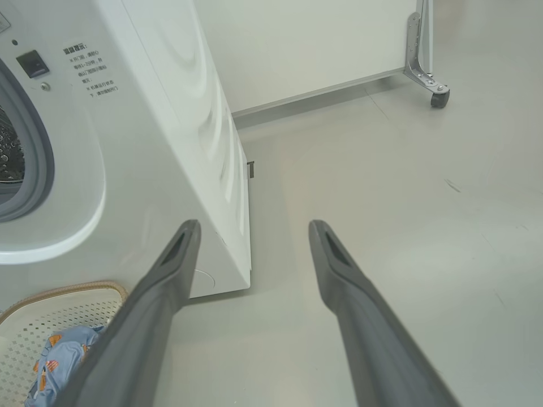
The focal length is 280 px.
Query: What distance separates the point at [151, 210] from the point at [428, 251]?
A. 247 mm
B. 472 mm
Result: B.
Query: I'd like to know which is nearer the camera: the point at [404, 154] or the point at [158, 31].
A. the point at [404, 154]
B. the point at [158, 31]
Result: B.
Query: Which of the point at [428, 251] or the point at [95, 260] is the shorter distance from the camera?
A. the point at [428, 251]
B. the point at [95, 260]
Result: B.
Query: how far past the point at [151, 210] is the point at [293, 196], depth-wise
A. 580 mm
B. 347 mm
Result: B.
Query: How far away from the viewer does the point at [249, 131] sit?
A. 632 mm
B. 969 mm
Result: B.
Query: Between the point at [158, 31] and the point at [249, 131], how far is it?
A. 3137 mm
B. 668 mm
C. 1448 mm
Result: B.
